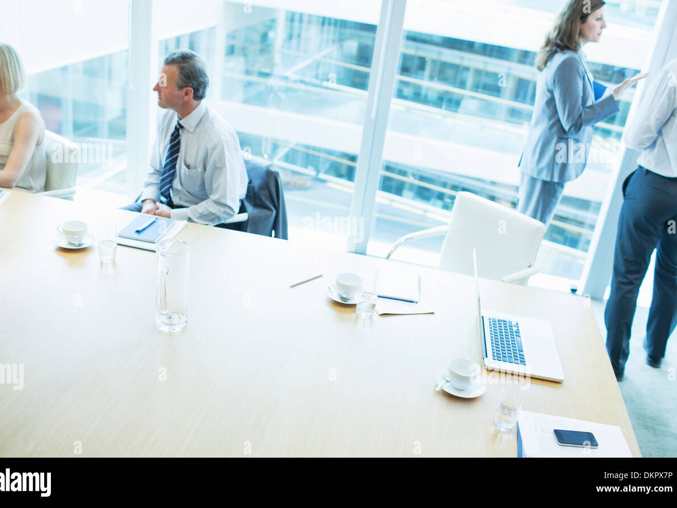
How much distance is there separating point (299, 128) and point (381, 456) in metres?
2.98

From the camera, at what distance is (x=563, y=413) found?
161cm

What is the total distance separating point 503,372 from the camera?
69.4 inches

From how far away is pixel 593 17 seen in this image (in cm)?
307

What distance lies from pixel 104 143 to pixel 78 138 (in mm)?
204

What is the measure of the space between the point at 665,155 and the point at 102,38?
11.3 ft

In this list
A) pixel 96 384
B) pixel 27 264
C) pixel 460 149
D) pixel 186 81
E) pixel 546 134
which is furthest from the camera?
pixel 460 149

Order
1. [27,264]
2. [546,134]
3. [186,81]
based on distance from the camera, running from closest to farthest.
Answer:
[27,264], [186,81], [546,134]

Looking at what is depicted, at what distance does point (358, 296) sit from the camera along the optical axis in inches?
79.6

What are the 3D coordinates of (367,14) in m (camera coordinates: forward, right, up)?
(3.70, 0.17, 1.45)

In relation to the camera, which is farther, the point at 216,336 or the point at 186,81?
the point at 186,81

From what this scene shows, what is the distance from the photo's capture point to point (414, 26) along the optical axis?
3.69m

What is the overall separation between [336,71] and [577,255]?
200cm

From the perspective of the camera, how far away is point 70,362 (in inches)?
62.2

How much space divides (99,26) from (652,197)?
3.46 meters

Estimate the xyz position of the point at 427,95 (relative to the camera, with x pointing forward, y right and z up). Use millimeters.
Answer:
(3825, 557, 995)

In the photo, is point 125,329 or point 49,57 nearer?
point 125,329

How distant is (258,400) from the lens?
1524mm

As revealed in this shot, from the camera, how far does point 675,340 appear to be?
364 centimetres

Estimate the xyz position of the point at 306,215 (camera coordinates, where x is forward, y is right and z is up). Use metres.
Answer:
(4.31, -0.22, 0.27)

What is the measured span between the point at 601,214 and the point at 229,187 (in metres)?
2.46

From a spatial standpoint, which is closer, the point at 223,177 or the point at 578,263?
the point at 223,177

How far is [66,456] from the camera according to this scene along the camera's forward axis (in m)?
1.30
